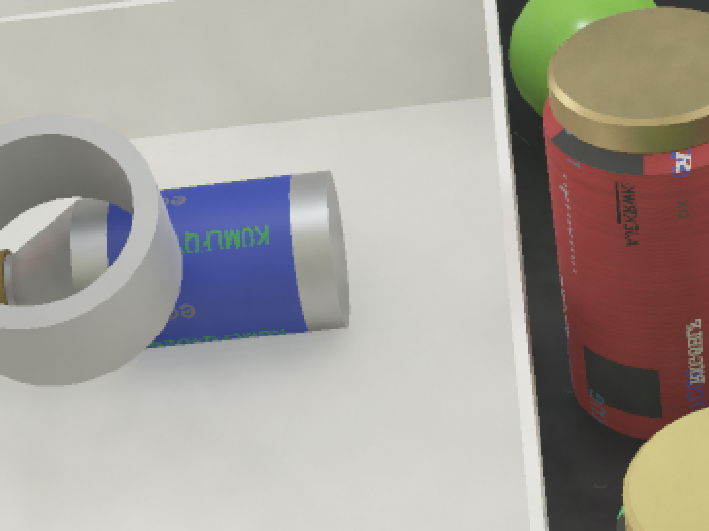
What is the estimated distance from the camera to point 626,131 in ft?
2.634

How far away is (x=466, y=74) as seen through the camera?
1.075 meters

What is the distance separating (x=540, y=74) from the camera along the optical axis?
1.023m

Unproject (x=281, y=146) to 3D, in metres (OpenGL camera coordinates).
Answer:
(-0.033, 0.054, -1.074)

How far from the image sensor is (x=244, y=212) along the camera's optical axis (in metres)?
0.932

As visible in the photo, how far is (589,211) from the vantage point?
831 mm

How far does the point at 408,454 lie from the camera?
90.2 cm

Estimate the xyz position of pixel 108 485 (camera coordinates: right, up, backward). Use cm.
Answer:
(-9.6, -8.6, -91.1)

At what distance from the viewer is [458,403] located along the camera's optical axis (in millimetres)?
921

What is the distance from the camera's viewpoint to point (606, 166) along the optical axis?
81.4 cm

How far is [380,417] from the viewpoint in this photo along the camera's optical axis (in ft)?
3.020
